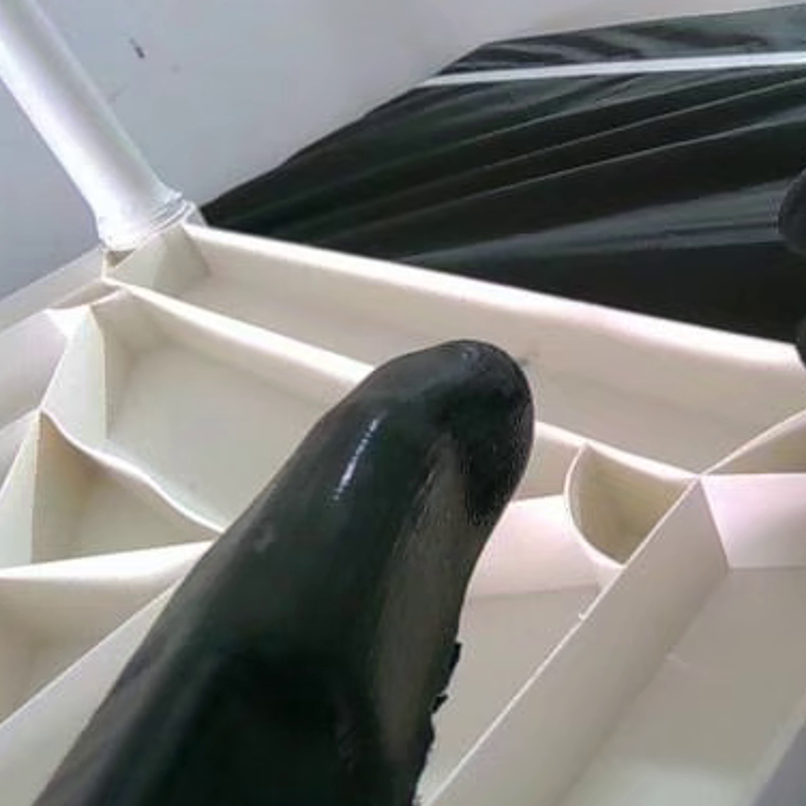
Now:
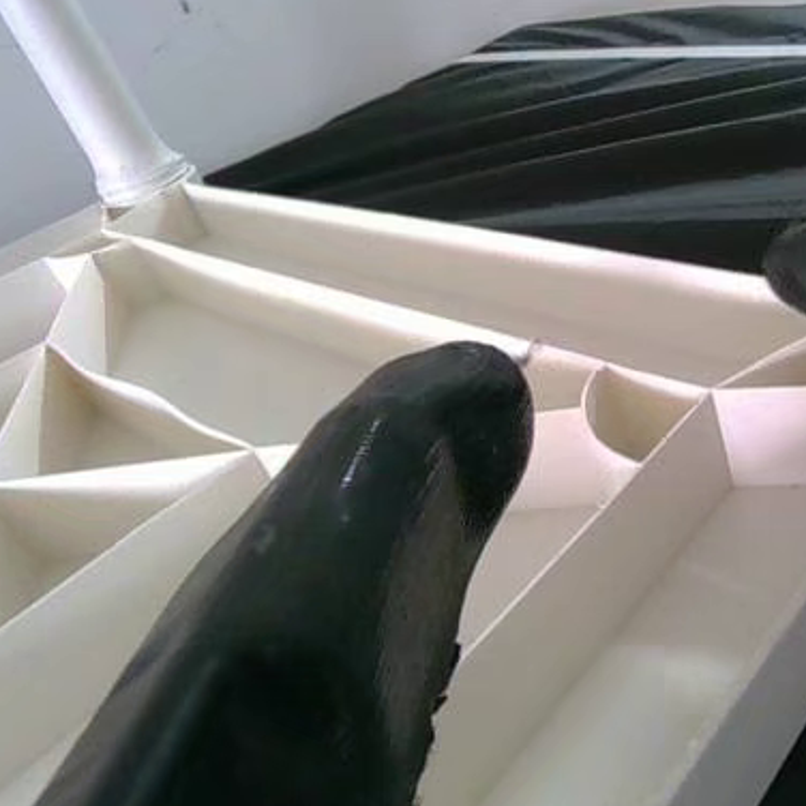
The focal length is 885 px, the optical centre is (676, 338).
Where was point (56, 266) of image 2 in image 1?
[56, 320]
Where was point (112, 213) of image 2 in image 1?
[113, 257]
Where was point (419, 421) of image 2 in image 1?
on the gripper
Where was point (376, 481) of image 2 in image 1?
on the gripper
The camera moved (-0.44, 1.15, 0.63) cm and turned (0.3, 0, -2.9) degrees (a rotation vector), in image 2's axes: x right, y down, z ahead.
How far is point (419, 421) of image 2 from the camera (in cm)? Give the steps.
Same point in image 1: it moves with the camera, so can't triangulate
Estimated depth ≈ 7.6 cm
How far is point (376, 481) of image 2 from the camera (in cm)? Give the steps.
Same point in image 1: it moves with the camera, so can't triangulate
Estimated depth ≈ 6.8 cm
